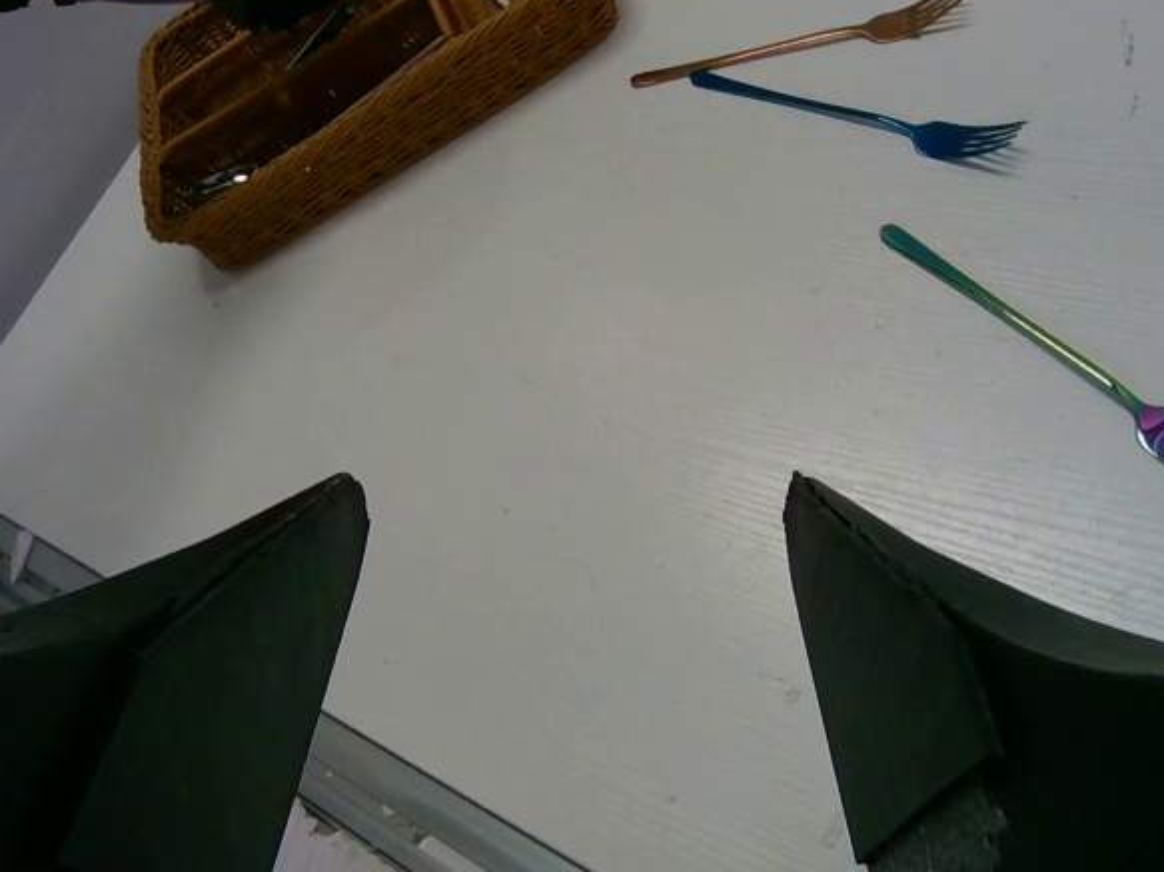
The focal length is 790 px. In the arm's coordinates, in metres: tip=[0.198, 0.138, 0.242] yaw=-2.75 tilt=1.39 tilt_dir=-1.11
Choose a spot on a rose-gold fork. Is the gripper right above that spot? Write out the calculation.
Rose-gold fork: pixel (911, 22)
Spot straight below the gripper: (791, 678)
Error right in the picture ≈ 0.114 m
Error up in the picture ≈ 0.367 m
Picture right, in the arm's axes = (cos(yaw), sin(yaw)) = (cos(-2.75), sin(-2.75)) = (-0.924, -0.382)
Picture up, in the arm's axes = (-sin(yaw), cos(yaw)) = (0.382, -0.924)
Move = error right × picture right + error up × picture up = 0.114 × (-0.924, -0.382) + 0.367 × (0.382, -0.924) = (0.035, -0.383) m
Goal = tip + move = (0.198, 0.138) + (0.035, -0.383) = (0.233, -0.245) m
Distance to move = √(0.035² + (-0.383)²) = 0.385 m
Lined up (within 0.02 m)? 0.385 ≥ 0.02, so no
